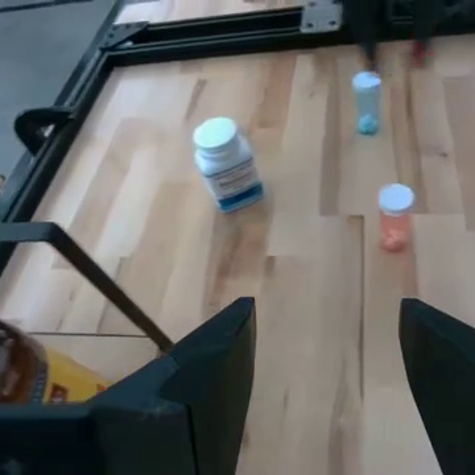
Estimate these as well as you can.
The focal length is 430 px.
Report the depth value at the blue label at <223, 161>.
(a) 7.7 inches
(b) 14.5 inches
(b)

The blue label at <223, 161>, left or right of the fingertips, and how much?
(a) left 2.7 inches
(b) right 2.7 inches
(a)

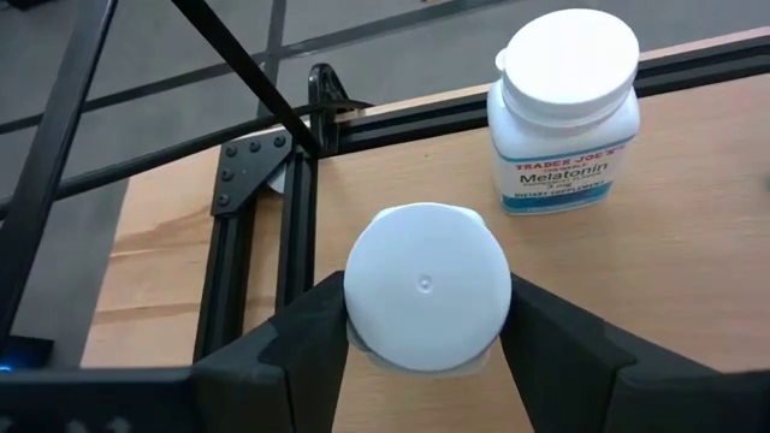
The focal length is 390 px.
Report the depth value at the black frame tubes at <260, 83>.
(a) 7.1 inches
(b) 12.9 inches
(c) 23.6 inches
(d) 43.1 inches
(a)

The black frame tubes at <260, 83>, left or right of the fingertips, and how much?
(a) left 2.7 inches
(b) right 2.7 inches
(a)

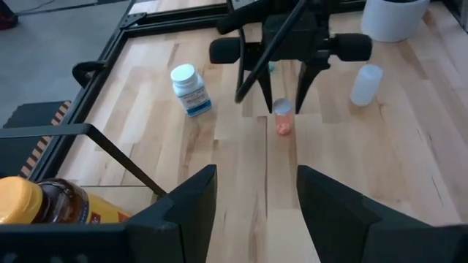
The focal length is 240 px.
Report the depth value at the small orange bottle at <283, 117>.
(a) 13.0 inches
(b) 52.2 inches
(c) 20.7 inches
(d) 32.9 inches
(a)

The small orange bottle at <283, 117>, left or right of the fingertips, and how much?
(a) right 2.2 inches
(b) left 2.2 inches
(a)

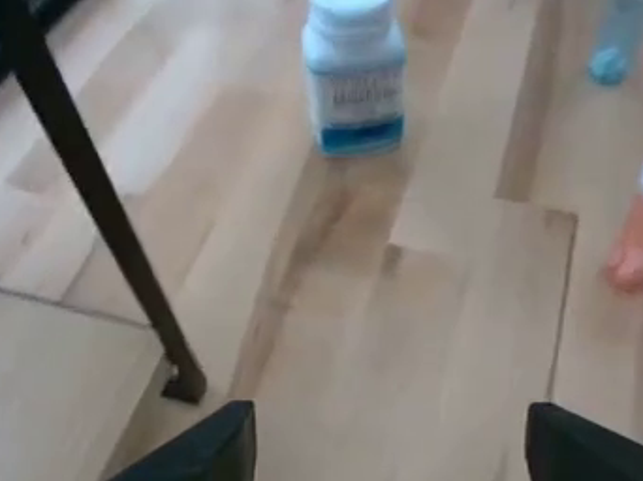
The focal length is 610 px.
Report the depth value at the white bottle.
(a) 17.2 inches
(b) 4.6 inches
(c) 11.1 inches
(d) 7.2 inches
(c)

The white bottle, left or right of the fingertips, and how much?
Left 0.2 inches

